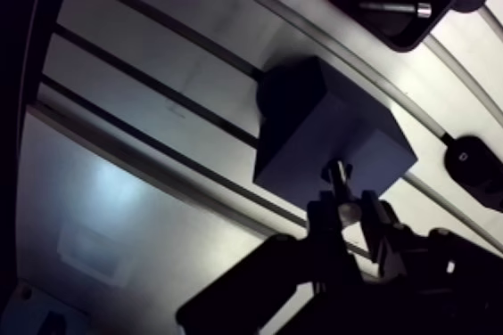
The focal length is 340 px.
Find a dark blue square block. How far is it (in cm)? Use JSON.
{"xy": [327, 124], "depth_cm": 18.8}
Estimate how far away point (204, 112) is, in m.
0.27
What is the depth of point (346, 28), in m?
0.22
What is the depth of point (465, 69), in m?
0.24
